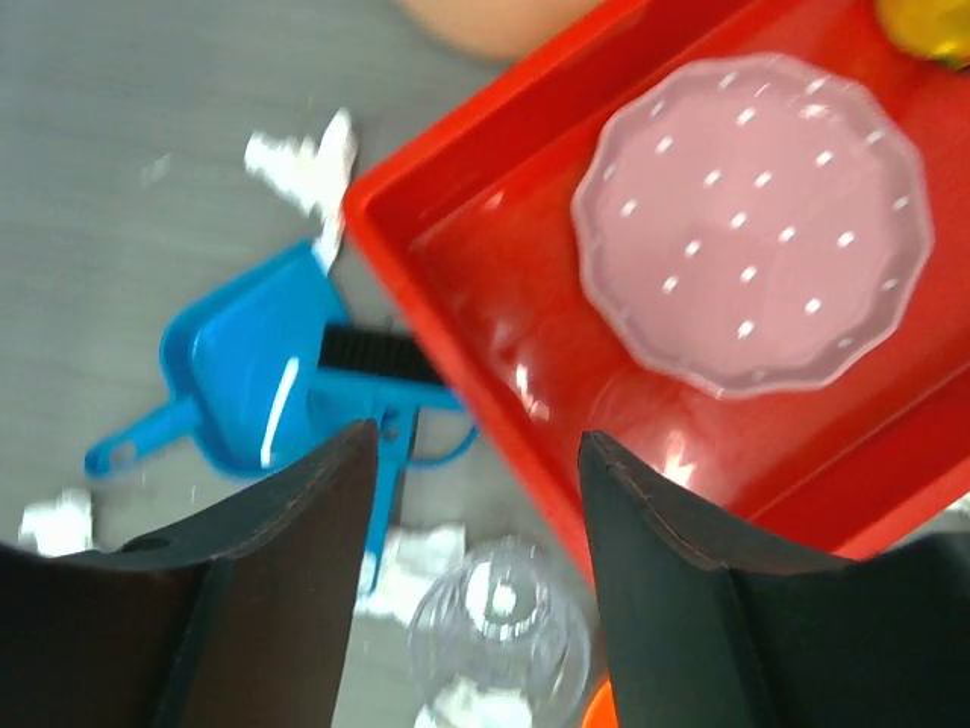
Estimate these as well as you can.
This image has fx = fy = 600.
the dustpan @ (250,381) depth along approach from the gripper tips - 14.8 cm.
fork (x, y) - Not visible.
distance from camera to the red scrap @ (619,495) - Red scrap not found.
